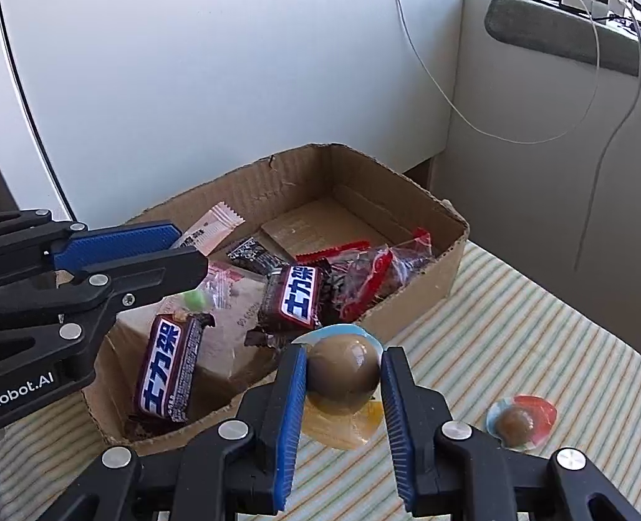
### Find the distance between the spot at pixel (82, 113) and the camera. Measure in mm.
about 260 millimetres

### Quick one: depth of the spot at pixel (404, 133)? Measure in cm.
about 58.6 centimetres

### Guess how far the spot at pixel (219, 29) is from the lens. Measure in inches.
about 11.9 inches

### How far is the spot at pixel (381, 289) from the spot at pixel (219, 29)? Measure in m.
about 0.279 metres

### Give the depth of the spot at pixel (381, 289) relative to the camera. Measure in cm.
about 21.8 centimetres

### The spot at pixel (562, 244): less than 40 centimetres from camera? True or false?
false

